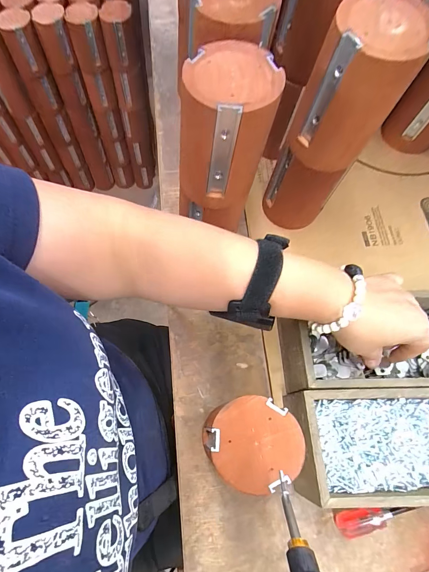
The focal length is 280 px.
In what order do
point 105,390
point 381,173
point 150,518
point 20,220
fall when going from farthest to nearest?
point 381,173 → point 150,518 → point 105,390 → point 20,220

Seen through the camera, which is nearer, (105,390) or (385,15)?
(105,390)

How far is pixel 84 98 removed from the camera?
801 mm

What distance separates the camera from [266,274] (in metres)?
0.24

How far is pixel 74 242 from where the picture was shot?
188 millimetres

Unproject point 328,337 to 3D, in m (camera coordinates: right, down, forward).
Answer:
(0.119, 0.063, 0.321)

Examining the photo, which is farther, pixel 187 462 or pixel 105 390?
pixel 187 462

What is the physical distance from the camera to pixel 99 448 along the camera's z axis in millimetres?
155

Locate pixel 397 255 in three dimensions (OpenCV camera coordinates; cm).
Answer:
(23.4, -2.8, 42.8)

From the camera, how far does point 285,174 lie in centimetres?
37.9

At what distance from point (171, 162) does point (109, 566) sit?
48.0cm

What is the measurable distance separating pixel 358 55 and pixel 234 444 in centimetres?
30.7

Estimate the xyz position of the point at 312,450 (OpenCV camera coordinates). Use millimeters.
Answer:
(86, 152, 246)

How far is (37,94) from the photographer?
2.587 feet

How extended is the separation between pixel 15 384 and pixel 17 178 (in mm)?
121

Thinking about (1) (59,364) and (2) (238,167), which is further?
(2) (238,167)

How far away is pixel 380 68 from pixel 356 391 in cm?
25.1

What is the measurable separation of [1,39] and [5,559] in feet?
3.13

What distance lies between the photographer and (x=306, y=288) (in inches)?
9.46

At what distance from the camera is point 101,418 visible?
167 millimetres

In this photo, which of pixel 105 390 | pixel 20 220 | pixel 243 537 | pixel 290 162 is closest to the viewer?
pixel 20 220

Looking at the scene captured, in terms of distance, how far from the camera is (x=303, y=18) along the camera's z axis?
0.35m

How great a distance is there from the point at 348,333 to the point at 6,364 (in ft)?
0.82
